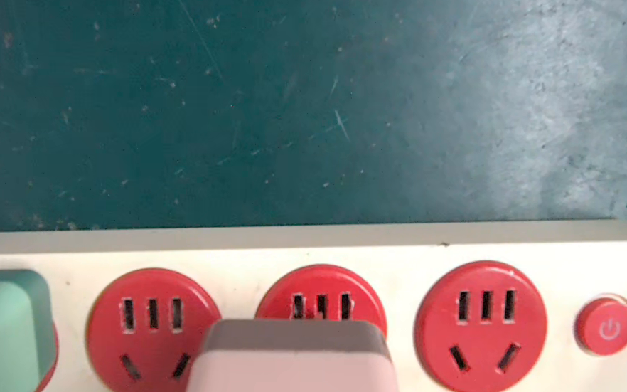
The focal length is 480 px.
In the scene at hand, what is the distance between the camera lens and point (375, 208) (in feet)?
0.51

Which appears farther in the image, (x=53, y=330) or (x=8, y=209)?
(x=8, y=209)

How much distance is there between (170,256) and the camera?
0.13m

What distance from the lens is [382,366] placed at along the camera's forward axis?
90mm

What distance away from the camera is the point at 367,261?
0.428 ft

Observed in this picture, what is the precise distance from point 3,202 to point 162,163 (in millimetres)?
50

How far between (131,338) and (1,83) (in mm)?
83

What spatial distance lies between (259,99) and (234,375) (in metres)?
0.09

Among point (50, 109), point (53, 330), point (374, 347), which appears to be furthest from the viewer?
point (50, 109)

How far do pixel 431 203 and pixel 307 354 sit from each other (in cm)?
8.1

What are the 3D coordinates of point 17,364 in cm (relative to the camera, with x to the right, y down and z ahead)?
(-6.5, 3.5, 9.9)

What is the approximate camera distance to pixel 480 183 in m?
0.16

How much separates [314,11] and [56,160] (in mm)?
90

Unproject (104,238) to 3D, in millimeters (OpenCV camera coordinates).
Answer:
(-62, 12, 138)

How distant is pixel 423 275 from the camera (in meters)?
0.13

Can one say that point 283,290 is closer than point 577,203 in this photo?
Yes

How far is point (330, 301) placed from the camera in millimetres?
128

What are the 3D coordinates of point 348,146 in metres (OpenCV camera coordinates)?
(0.011, -0.014, 0.153)

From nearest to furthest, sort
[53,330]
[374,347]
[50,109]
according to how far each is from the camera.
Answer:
[374,347]
[53,330]
[50,109]

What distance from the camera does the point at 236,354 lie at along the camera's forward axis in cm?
9.1

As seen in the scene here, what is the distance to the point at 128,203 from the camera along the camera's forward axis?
148 millimetres

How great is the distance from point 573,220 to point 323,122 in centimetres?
8.8

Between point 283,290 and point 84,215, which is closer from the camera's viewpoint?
point 283,290
